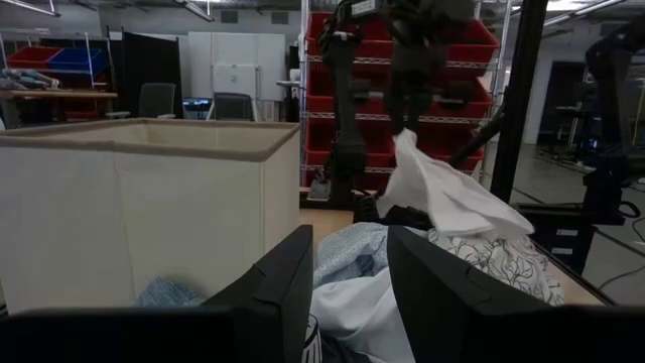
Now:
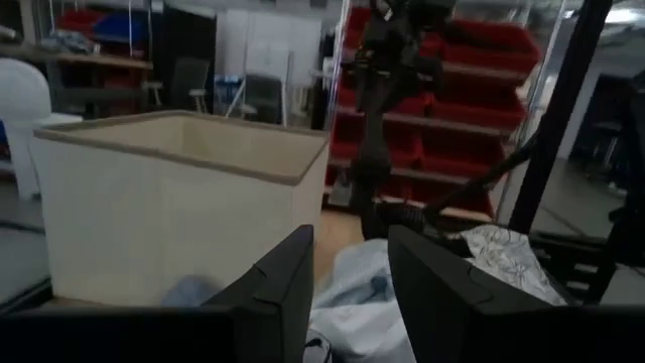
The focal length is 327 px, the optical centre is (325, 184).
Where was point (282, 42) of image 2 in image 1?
[247, 59]
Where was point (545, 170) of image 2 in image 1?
[516, 142]
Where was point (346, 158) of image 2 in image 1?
[323, 163]
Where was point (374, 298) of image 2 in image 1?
[361, 277]
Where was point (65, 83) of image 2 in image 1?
[22, 119]
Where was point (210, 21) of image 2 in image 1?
[171, 43]
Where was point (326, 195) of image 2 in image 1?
[304, 193]
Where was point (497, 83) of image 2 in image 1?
[460, 74]
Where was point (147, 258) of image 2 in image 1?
[112, 263]
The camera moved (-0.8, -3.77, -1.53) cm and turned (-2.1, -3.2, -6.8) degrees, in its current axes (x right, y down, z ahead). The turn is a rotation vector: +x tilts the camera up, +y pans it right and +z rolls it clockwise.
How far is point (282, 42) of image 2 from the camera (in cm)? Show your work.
In image 1: (247, 59)
Lens distortion: small
Without the rotation = (247, 59) rotated by (2.1, 3.2, 6.8) degrees = (281, 39)
Disparity in y = 39 - 42 = -3 px, too small to triangulate
Estimated depth ≈ 463.9 cm
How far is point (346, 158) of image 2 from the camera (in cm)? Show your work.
In image 1: (323, 163)
Lens distortion: small
Without the rotation = (323, 163) rotated by (2.1, 3.2, 6.8) degrees = (344, 152)
Disparity in y = 152 - 158 = -6 px, too small to triangulate
Estimated depth ≈ 204.0 cm
